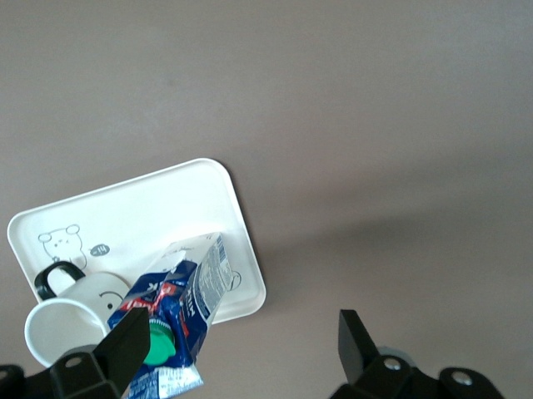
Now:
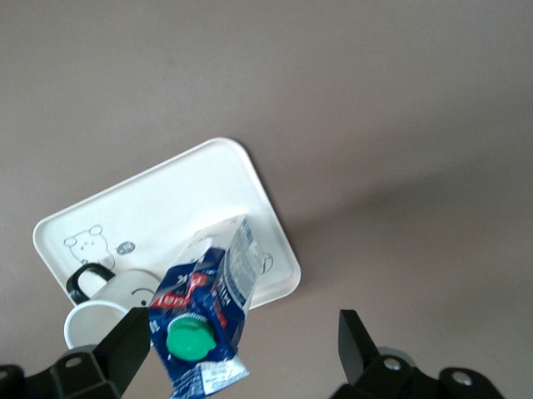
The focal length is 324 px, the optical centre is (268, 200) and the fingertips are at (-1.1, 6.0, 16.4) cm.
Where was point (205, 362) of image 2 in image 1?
[163, 367]
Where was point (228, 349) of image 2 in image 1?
[187, 358]
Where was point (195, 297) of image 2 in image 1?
[162, 305]
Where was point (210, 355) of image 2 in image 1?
[169, 361]
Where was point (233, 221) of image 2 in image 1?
[208, 237]
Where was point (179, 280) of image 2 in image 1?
[149, 287]
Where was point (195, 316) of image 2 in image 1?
[160, 323]
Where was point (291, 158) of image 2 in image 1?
[271, 186]
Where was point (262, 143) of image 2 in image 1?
[246, 168]
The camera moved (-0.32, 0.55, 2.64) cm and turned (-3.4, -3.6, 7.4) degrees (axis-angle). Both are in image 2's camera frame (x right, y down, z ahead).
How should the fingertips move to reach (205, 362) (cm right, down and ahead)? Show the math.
Same point in image 1: (163, 367)
Lens distortion: small, but the shift is too small to rely on once the turn is undone
Depth by eye ≈ 23.1 cm
Right of the camera = (x - centre x) × depth / focal length = (205 - 268) × 23.1 / 324 = -4.5 cm
Down from the camera = (y - centre y) × depth / focal length = (362 - 200) × 23.1 / 324 = 11.6 cm
From the fingertips = (right, down, depth) - fingertips = (-4.5, 11.6, 23.1) - (-1.1, 6.0, 16.4) = (-3.4, 5.6, 6.7) cm
Between the fingers? no
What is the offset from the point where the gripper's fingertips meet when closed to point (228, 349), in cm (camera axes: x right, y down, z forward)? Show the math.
Same point in image 1: (187, 358)
Lens distortion: small
Without the rotation = (187, 358) rotated by (3.4, 3.6, -7.4) degrees = (229, 341)
Disparity in y = 341 - 349 = -8 px, too small to triangulate
Depth by eye ≈ 22.8 cm
Right of the camera = (x - centre x) × depth / focal length = (228 - 268) × 22.8 / 324 = -2.8 cm
Down from the camera = (y - centre y) × depth / focal length = (349 - 200) × 22.8 / 324 = 10.5 cm
From the fingertips = (right, down, depth) - fingertips = (-2.8, 10.5, 22.8) - (-1.1, 6.0, 16.4) = (-1.7, 4.5, 6.4) cm
Between the fingers? no
